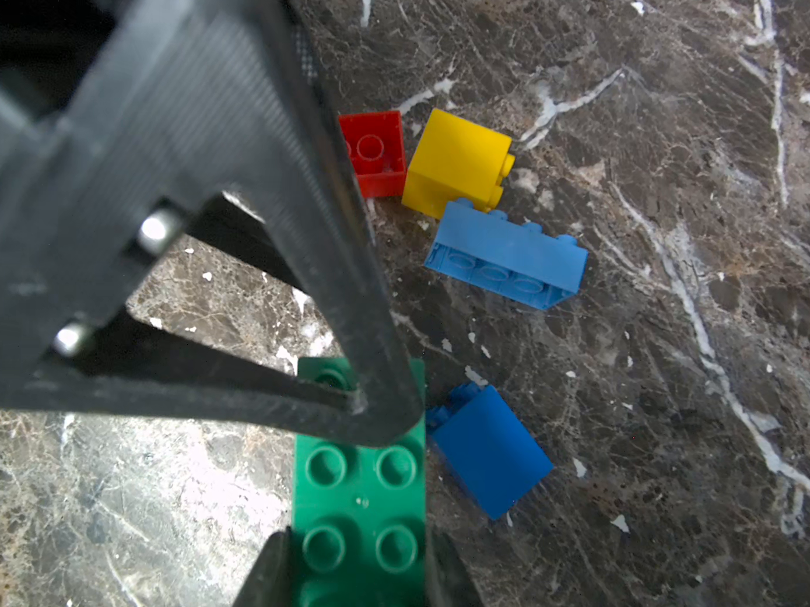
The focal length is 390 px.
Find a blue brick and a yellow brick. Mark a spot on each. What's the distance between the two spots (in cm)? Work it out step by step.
Blue brick: pixel (525, 265), depth ≈ 16.8 cm
Yellow brick: pixel (463, 160), depth ≈ 17.7 cm
Gap in the image plane ≈ 5.1 cm
Depth gap = 17.7 − 16.8 = 0.9 cm
Total distance = √(gap in the image plane² + depth gap²) = √(5.1² + 0.9²) = 5.2 cm
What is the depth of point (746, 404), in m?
0.188
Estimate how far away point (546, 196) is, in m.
0.207
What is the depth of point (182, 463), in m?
0.189
